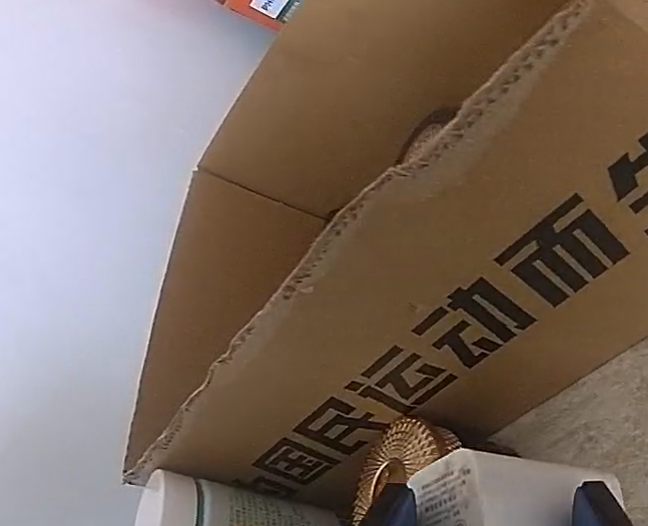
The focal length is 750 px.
I need to know which of the surface at (371, 175) and the surface at (67, 93) is farther from the camera. Tell me briefly.
Answer:
The farther one is the surface at (67, 93).
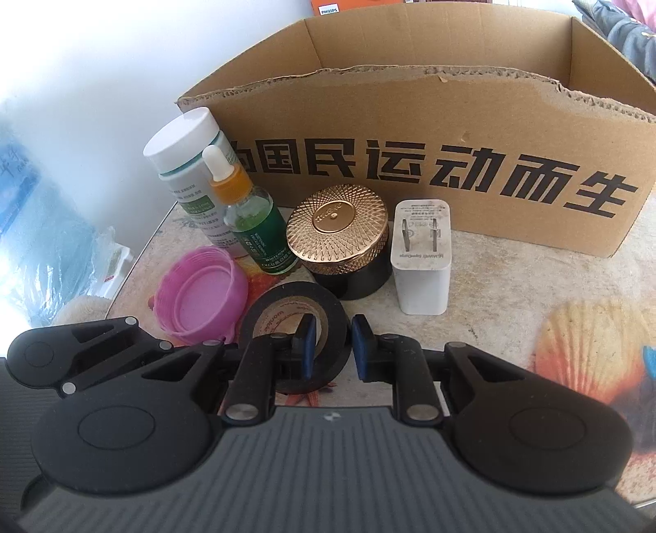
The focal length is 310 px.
I need to know which of the surface at (199, 115) and the surface at (202, 12) is farther from the camera. Tell me briefly.
Answer:
The farther one is the surface at (202, 12).
